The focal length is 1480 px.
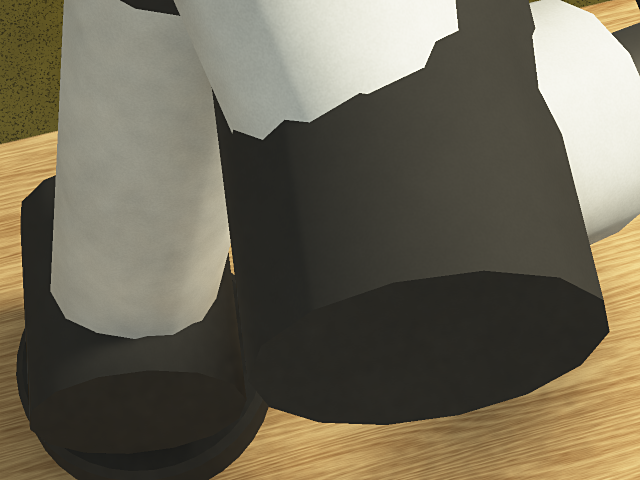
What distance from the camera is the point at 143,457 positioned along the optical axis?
76.6 centimetres

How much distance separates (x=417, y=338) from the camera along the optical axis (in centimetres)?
41.2

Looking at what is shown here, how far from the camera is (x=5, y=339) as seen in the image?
836 mm

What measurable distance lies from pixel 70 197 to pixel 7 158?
1.004ft

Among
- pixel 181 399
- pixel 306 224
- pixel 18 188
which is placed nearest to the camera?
pixel 306 224

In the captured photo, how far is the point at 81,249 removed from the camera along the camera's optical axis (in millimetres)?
626

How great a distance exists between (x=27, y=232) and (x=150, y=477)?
0.142m

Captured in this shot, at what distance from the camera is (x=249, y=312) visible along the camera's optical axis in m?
0.417

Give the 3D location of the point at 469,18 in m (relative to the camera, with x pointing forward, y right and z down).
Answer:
(0.423, 0.043, -0.063)

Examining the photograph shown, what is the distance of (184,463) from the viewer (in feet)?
2.508

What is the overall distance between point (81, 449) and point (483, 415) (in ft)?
0.724

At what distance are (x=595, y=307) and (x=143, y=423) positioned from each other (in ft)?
1.191

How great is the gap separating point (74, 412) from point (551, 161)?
0.354m

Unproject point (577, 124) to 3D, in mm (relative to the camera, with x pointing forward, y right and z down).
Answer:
(434, 76, -34)

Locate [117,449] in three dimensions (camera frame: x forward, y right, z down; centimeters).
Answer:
(75.2, -10.3, 10.7)

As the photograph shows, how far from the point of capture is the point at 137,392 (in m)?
0.691

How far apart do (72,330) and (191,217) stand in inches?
5.00

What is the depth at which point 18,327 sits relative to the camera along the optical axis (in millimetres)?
839

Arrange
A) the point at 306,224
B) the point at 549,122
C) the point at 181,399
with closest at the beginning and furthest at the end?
the point at 306,224 < the point at 549,122 < the point at 181,399

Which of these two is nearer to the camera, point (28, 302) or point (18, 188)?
point (28, 302)

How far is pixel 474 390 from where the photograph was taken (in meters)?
0.453

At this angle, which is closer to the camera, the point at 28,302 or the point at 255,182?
the point at 255,182
